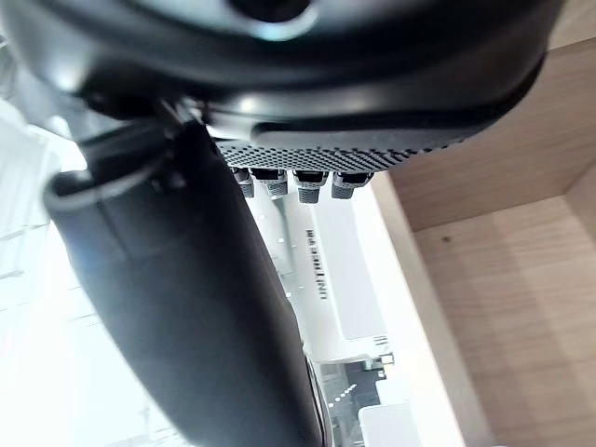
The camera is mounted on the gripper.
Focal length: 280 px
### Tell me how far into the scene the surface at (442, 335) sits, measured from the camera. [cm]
16.8 centimetres

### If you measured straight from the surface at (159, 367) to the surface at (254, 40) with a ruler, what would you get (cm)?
6.1 centimetres

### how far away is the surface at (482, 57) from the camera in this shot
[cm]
4.9 centimetres

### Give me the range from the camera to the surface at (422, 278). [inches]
7.1 inches

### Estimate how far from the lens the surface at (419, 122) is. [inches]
2.4 inches

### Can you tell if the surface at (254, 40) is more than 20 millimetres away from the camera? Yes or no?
yes

